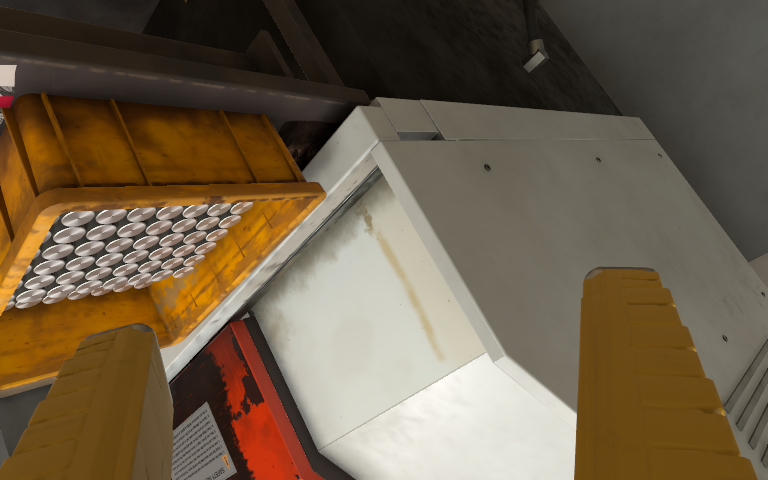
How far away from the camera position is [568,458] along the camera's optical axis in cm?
81.0

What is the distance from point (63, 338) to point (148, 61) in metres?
0.427

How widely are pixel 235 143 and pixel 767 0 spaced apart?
1640mm

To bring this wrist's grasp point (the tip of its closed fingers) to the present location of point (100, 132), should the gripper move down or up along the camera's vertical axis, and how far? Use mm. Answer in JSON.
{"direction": "up", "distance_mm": 123}

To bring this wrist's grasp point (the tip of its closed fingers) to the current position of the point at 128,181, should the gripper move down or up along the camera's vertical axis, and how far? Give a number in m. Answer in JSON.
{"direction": "up", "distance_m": 0.079}

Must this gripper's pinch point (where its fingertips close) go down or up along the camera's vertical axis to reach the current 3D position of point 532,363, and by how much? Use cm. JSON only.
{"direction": "down", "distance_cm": 10.3}

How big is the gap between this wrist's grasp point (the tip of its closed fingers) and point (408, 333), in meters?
0.666

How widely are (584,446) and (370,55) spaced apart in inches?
31.30

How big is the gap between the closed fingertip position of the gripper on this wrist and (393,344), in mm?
690

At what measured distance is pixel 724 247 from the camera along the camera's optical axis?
1.299m

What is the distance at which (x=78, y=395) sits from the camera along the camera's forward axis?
0.400 ft

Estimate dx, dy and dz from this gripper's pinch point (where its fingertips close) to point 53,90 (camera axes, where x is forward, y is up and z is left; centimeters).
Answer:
(33.0, 15.6, 27.8)

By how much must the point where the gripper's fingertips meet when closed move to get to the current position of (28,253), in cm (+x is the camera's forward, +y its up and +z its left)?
(30.5, 1.8, 28.4)

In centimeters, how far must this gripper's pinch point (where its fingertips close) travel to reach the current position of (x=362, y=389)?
76.2

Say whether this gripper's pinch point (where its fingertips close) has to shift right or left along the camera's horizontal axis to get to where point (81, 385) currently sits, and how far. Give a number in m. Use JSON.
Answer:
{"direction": "left", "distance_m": 0.062}

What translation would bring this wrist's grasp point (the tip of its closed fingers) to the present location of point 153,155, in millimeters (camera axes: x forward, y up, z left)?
(369, 106, 208)

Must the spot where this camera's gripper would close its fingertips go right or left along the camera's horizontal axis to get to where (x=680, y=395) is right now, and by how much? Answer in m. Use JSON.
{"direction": "right", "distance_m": 0.051}

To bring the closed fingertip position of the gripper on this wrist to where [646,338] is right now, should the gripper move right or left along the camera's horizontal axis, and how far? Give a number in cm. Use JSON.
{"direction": "right", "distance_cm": 5.5}

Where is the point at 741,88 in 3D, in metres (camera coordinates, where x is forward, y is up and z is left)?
(1.653, 0.430, -1.014)

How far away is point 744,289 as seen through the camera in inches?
48.03
